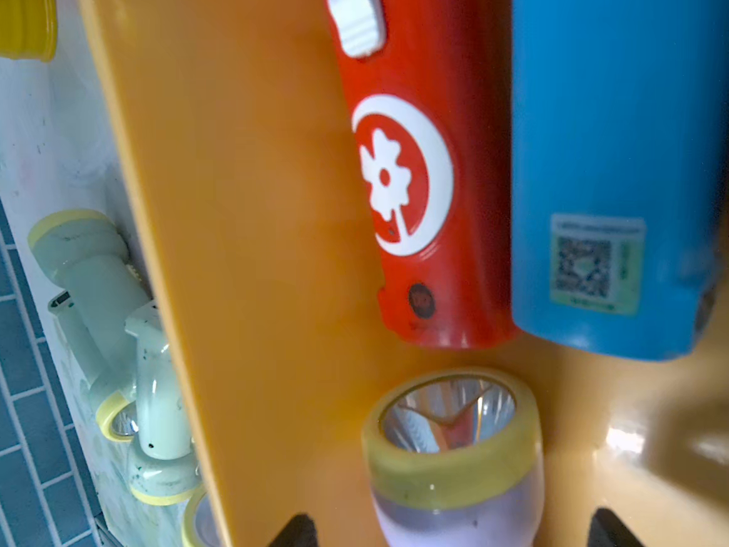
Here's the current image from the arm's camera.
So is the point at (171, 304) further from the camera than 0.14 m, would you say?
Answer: No.
